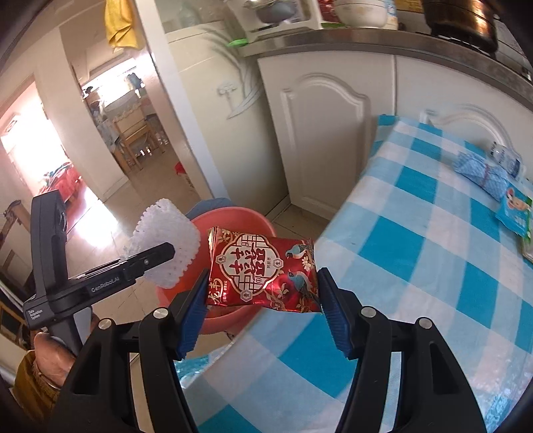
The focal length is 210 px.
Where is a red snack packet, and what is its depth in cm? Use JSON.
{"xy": [263, 270], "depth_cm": 11.0}
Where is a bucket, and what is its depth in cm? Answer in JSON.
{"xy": [233, 216], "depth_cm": 38.5}
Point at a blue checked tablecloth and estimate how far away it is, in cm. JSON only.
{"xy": [416, 253], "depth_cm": 15.5}
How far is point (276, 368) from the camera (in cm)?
12.4
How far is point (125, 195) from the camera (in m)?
1.757
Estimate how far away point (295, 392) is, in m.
0.108
